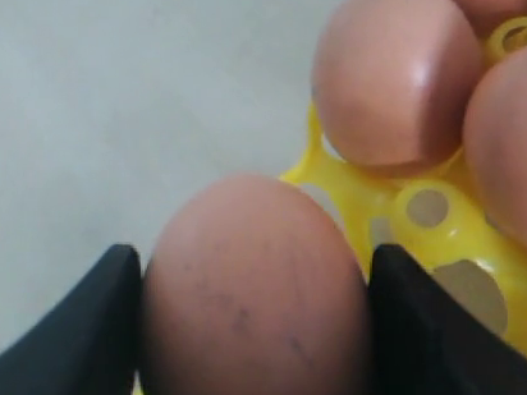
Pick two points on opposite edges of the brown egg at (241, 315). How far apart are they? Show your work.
Actual size ~ 3.7 cm
Opposite edges: (142, 315), (367, 315)
Size in pixels = 367 - 142 = 225 px
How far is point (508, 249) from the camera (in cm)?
13.5
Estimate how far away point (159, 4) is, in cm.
31.1
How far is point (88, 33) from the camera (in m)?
0.326
